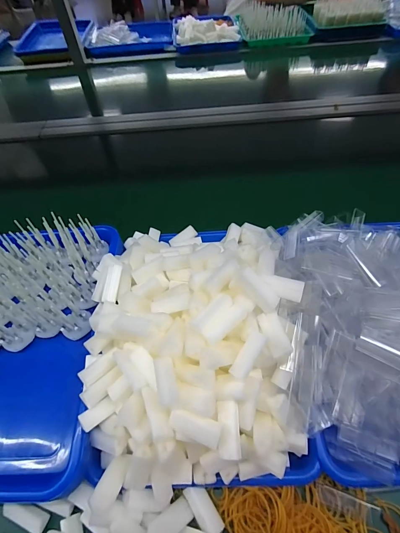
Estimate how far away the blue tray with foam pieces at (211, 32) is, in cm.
110.1
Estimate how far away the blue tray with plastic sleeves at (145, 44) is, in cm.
113.1
